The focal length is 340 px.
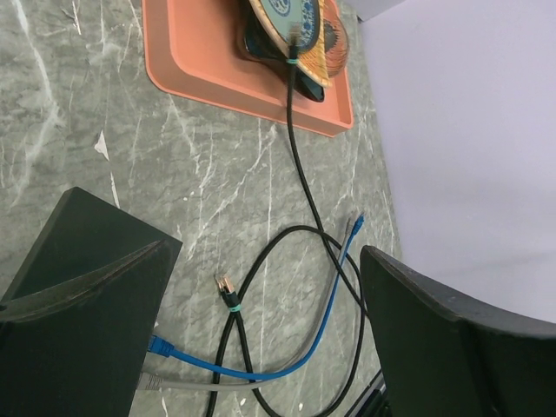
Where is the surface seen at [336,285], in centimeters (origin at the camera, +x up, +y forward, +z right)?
(-11.4, 52.0, 9.1)

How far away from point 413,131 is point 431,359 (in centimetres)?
73.6

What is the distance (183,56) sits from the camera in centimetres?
34.5

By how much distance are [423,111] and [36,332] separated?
30.58 inches

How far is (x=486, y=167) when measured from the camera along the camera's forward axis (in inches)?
26.15

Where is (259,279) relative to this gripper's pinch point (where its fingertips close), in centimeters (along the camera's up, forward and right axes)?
(-6.4, 25.8, -1.5)

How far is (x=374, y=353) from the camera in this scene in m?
0.600

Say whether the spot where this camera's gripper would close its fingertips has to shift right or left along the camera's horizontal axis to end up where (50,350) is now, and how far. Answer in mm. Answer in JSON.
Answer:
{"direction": "left", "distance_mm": 43}

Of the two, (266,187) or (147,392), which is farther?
(266,187)

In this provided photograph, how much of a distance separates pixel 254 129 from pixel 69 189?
0.790 ft

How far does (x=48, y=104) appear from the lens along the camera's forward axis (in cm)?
25.9

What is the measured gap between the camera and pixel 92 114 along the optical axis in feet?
0.930

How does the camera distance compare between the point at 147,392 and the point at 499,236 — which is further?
the point at 499,236

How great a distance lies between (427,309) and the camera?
81 mm

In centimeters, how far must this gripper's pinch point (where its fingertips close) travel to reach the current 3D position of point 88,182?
19.7

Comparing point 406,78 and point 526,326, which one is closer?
point 526,326

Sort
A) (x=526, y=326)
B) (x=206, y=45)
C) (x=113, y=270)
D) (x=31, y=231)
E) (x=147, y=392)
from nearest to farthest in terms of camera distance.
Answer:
(x=526, y=326) < (x=113, y=270) < (x=31, y=231) < (x=147, y=392) < (x=206, y=45)

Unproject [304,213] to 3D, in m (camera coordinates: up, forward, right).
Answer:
(-0.004, 0.494, 0.040)

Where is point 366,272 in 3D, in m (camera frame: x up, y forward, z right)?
(-0.025, 0.137, 0.036)

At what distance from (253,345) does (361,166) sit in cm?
40.6

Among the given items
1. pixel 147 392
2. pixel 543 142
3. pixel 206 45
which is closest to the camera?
pixel 147 392

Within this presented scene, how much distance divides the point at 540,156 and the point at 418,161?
0.704ft

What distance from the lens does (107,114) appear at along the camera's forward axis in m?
0.293

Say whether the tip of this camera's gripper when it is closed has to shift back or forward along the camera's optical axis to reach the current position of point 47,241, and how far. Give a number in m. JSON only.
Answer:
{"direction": "forward", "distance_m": 0.076}

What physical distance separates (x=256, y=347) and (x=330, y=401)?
18.1 cm

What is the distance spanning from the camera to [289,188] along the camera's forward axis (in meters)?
0.474

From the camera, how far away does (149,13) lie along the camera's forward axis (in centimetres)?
32.6
